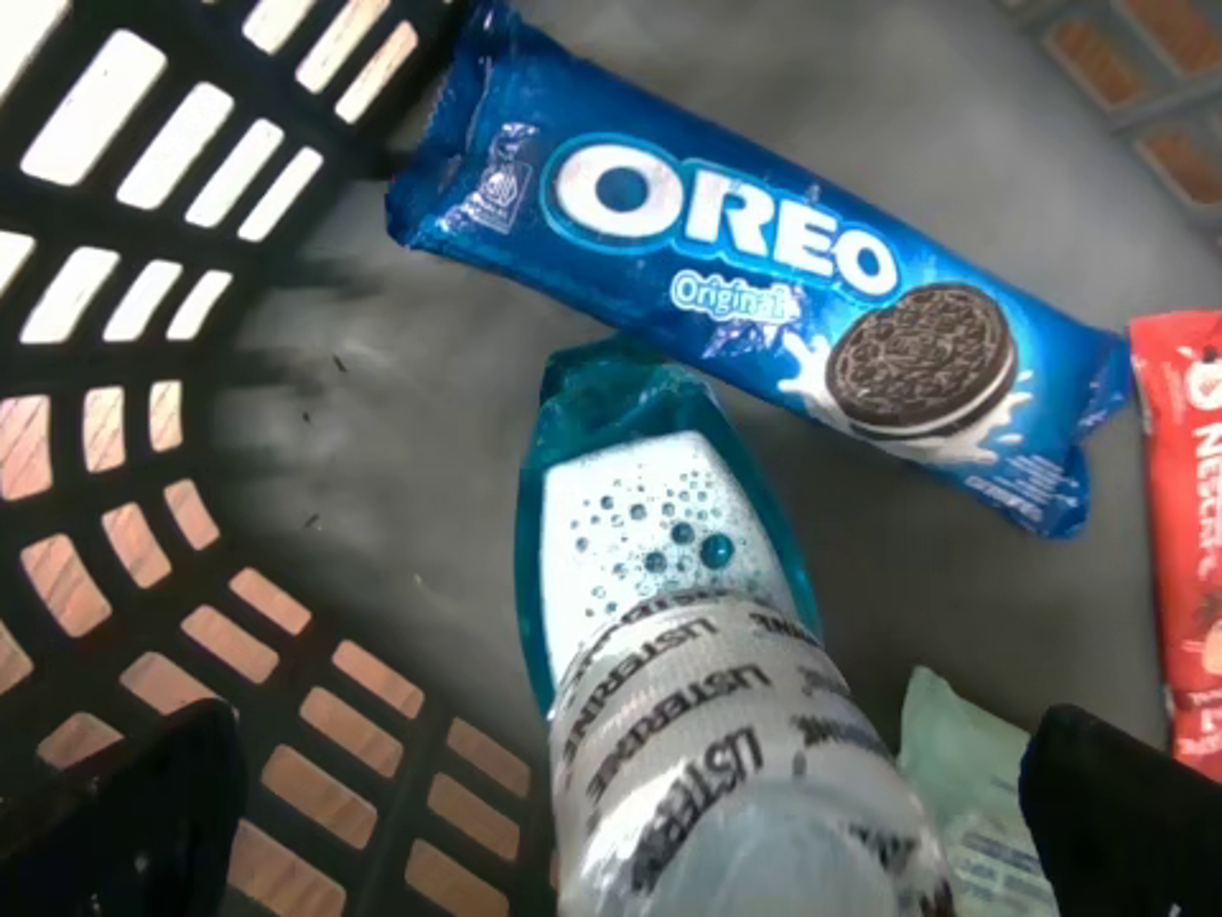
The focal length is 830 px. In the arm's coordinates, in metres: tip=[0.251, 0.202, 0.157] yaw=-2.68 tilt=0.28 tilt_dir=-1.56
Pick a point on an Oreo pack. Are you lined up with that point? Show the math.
Oreo pack: at (574, 187)
Spot straight below the gripper: (558, 480)
Offset right in the image ≈ 0.003 m
Offset up in the image ≈ 0.076 m
Image right, in the arm's axes = (cos(yaw), sin(yaw)) = (cos(-2.68), sin(-2.68)) = (-0.895, -0.445)
Image up, in the arm's axes = (-sin(yaw), cos(yaw)) = (0.445, -0.895)
Move = offset right · image right + offset up · image up = 0.003 · (-0.895, -0.445) + 0.076 · (0.445, -0.895) = (0.031, -0.069) m
New position = tip + move = (0.251, 0.202) + (0.031, -0.069) = (0.282, 0.133) m
Length of the move = √(0.031² + (-0.069)²) = 0.076 m
Lined up (within 0.02 m)? 0.076 ≥ 0.02, so no
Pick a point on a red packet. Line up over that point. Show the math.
Red packet: at (1185, 345)
Spot straight below the gripper: (558, 480)
Offset right in the image ≈ 0.177 m
Offset up in the image ≈ 0.039 m
Image right, in the arm's axes = (cos(yaw), sin(yaw)) = (cos(-2.68), sin(-2.68)) = (-0.895, -0.445)
Image up, in the arm's axes = (-sin(yaw), cos(yaw)) = (0.445, -0.895)
Move = offset right · image right + offset up · image up = 0.177 · (-0.895, -0.445) + 0.039 · (0.445, -0.895) = (-0.141, -0.114) m
New position = tip + move = (0.251, 0.202) + (-0.141, -0.114) = (0.110, 0.088) m
Length of the move = √((-0.141)² + (-0.114)²) = 0.181 m
Already lined up (within 0.02 m)? 0.181 ≥ 0.02, so no
